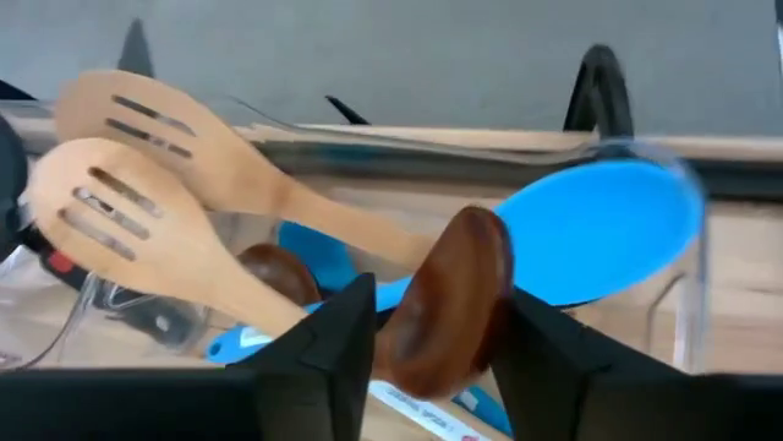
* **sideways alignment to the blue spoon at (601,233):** right: 0.071 m
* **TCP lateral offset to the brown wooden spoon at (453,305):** right: 0.004 m
